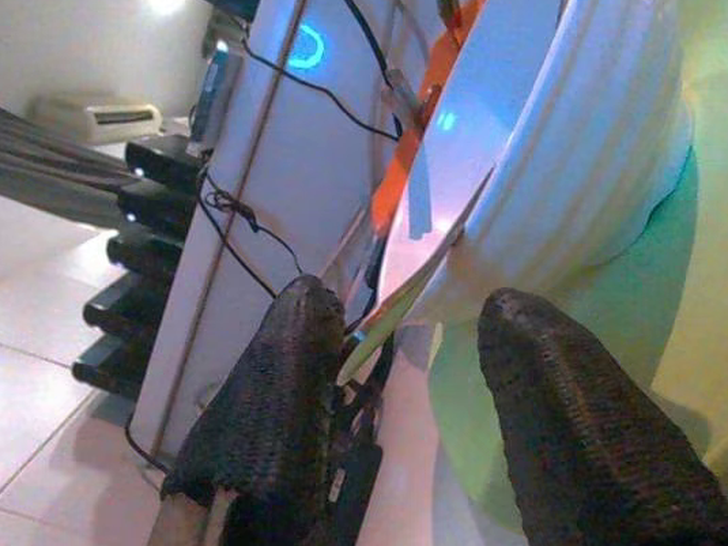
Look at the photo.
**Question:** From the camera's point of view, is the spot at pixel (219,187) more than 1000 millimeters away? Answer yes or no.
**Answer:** no

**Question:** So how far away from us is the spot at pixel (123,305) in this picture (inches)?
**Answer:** 29.0

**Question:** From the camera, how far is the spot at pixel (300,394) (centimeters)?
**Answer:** 7.1

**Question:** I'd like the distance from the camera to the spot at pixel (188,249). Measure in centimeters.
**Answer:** 63.0

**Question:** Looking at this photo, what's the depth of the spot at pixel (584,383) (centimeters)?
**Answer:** 7.0

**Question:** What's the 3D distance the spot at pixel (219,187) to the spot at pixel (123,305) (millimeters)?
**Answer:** 250

